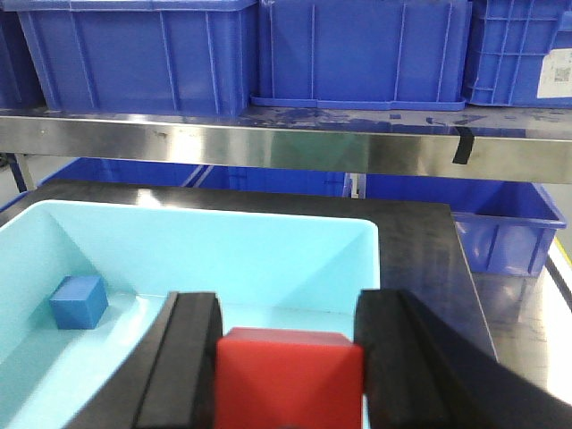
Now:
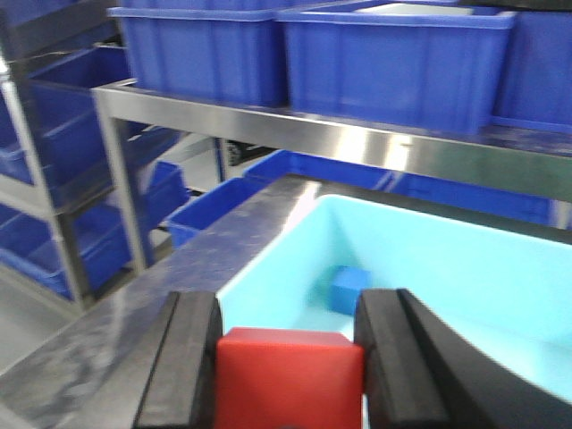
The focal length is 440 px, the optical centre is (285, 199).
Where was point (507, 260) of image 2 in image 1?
[227, 238]
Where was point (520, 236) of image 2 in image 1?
[232, 212]
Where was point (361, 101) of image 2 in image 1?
[119, 93]
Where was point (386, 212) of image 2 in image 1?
[107, 209]
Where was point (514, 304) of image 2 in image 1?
[245, 278]
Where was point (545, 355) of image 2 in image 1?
[278, 321]
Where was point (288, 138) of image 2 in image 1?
[41, 142]
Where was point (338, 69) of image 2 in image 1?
[85, 60]
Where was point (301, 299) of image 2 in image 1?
[22, 325]
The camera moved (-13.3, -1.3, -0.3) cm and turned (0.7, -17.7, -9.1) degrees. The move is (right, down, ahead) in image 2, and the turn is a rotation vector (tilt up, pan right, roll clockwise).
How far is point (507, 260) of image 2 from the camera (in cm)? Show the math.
In image 1: (227, 238)
Lens distortion: small
With the camera's turn undone = (227, 238) rotated by (-0.7, 17.7, 9.1) degrees = (358, 245)
Parallax in x = 358 - 507 = -149 px
Pixels from centre = 358 - 285 = 73 px
Depth = (focal length · move right - pixels from centre · move ahead) / parallax = (440 · (-13.3) - 73 · (-0.3)) / (-149) = (-5852 - (-21.9)) / (-149) = -5830.1 / (-149) = 39.1 cm
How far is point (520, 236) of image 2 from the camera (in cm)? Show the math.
In image 1: (232, 212)
Lens distortion: small
With the camera's turn undone = (232, 212) rotated by (-0.7, 17.7, 9.1) degrees = (367, 220)
Parallax in x = 367 - 520 = -153 px
Pixels from centre = 367 - 285 = 82 px
Depth = (focal length · move right - pixels from centre · move ahead) / parallax = (440 · (-13.3) - 82 · (-0.3)) / (-153) = (-5852 - (-24.6)) / (-153) = -5827.4 / (-153) = 38.1 cm
